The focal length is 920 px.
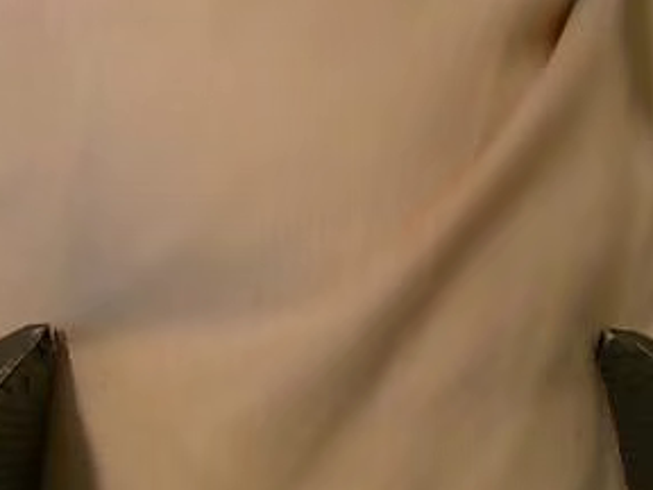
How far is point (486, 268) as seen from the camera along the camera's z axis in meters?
0.104

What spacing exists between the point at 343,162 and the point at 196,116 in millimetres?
18

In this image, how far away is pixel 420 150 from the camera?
10.5 cm

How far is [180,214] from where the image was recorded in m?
0.104

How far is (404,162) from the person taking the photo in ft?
0.342

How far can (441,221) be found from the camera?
10.1 cm

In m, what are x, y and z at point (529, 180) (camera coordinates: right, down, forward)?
(0.023, -0.008, 0.108)

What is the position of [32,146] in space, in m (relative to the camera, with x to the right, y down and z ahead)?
(-0.038, -0.013, 0.116)

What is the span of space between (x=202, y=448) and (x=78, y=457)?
1.6 centimetres

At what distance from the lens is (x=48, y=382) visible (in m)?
0.105

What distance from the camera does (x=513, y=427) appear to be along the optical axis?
103 mm

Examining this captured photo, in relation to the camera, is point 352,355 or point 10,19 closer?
point 352,355

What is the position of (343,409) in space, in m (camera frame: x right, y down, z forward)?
(0.002, 0.017, 0.098)

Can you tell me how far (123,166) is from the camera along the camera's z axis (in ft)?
0.354

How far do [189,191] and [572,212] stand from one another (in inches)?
1.79

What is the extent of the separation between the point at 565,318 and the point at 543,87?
2.8 centimetres

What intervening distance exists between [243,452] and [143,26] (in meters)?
0.052

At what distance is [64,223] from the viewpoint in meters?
0.113
